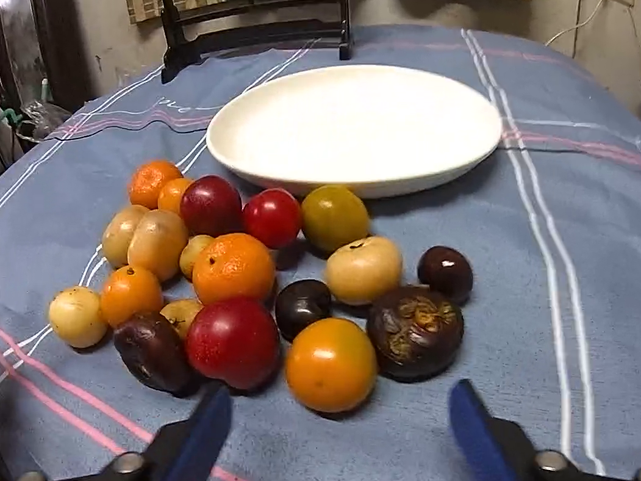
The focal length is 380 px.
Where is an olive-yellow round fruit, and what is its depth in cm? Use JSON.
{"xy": [365, 269], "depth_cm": 18.0}
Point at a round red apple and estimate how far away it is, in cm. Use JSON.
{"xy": [232, 338], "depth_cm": 14.8}
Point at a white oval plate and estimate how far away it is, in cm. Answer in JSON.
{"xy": [371, 129], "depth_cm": 32.6}
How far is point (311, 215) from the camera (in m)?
0.207
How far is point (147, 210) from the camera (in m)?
0.230
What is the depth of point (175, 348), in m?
0.150
